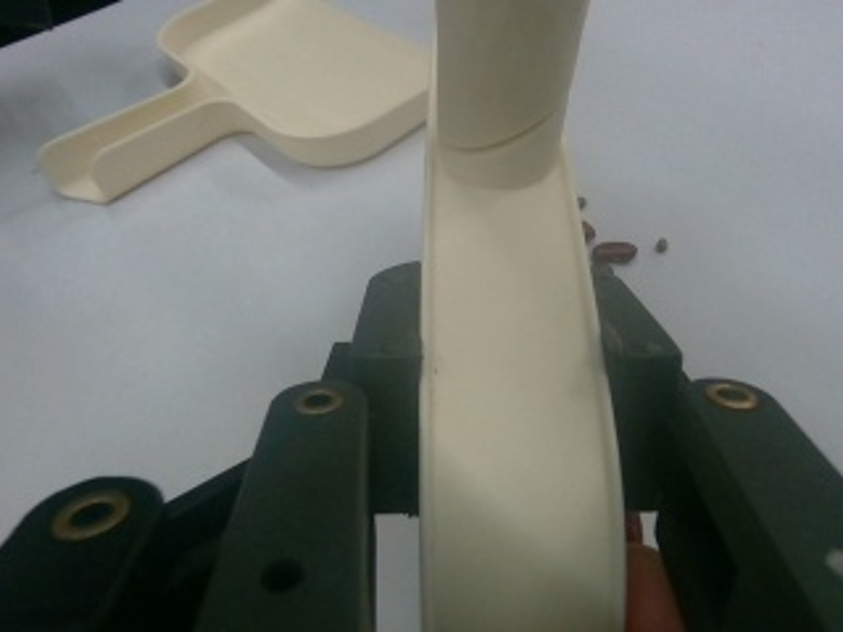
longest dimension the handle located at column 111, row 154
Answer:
Roughly 8.6 cm
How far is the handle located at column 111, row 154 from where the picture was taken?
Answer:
Roughly 24.3 cm
